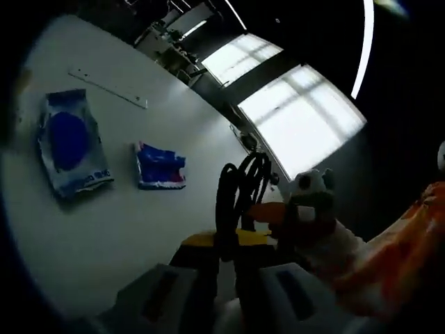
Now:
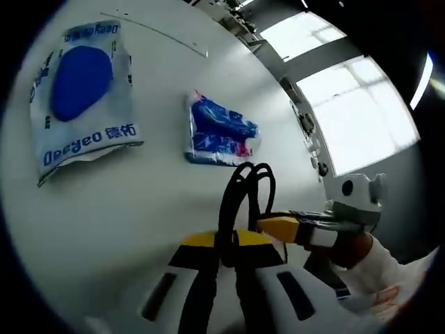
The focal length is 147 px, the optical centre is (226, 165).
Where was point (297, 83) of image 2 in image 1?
[239, 105]
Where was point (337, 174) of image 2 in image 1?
[291, 178]
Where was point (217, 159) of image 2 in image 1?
[159, 186]
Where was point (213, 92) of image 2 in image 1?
[155, 136]
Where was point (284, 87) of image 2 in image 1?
[223, 114]
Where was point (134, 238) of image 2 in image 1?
[116, 233]
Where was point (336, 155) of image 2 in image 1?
[286, 163]
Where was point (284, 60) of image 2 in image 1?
[225, 85]
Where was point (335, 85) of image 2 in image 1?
[275, 100]
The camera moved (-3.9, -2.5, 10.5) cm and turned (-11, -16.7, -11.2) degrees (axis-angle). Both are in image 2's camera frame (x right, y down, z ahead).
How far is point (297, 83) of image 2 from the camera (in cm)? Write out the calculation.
Same point in image 1: (239, 105)
Lens distortion: too large to triangulate
Depth ≈ 212.1 cm
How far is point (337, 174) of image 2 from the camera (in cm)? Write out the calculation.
Same point in image 1: (291, 178)
Lens distortion: too large to triangulate
Depth ≈ 164.9 cm
